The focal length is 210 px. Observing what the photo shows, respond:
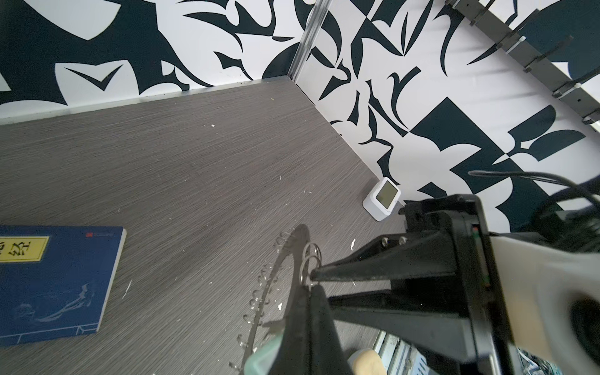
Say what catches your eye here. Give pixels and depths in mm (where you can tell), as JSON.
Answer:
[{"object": "blue notebook", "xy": [55, 279]}, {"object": "keyring", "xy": [303, 264]}, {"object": "desk", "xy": [195, 162], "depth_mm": 464}]

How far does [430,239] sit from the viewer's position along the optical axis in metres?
0.121

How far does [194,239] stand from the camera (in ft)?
1.261

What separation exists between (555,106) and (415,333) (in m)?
0.669

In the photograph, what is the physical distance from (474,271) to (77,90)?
65.6 centimetres

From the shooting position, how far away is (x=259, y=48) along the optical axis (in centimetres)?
66.3

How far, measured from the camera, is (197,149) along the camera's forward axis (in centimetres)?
48.1

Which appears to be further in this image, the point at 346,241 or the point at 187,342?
the point at 346,241

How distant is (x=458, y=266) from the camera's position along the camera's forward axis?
0.118 meters

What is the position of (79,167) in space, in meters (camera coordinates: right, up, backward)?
(-0.394, 0.018, -0.361)

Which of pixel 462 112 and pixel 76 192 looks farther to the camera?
pixel 462 112

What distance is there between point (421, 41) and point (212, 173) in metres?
0.640

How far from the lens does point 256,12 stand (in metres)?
0.564

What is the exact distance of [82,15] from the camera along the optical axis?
34.8 cm

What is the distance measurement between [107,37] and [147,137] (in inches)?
6.83

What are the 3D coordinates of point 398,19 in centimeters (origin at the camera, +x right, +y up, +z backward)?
(25.6, 42.3, -59.4)

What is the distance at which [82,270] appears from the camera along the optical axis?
0.288 metres

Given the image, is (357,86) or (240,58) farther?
(357,86)
